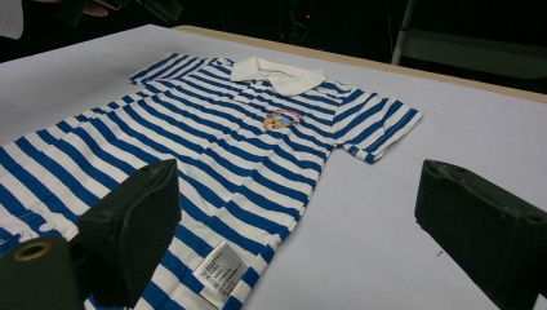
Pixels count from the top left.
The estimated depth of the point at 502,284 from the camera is 66 mm.
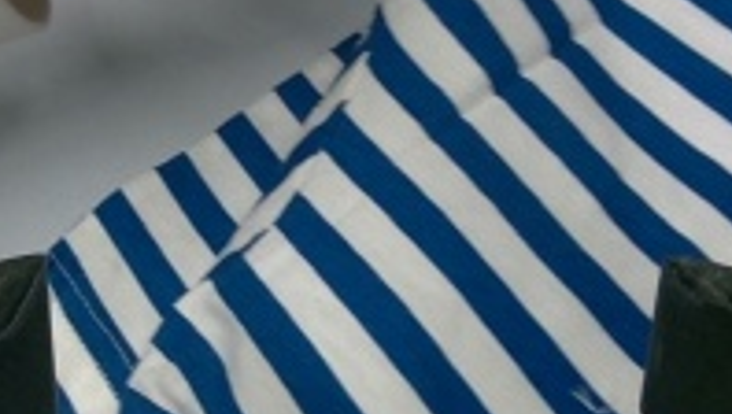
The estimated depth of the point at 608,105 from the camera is 184 mm.
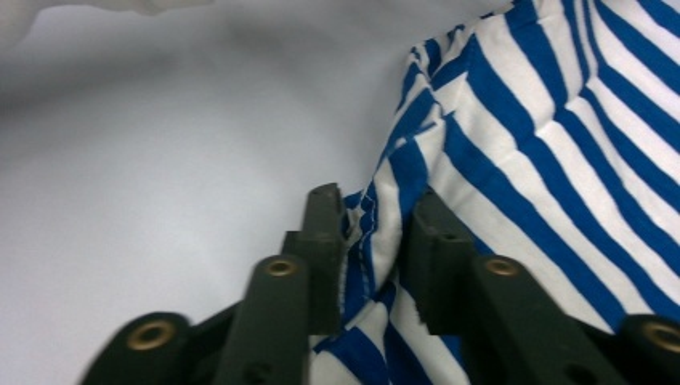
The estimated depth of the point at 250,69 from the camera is 137 mm.
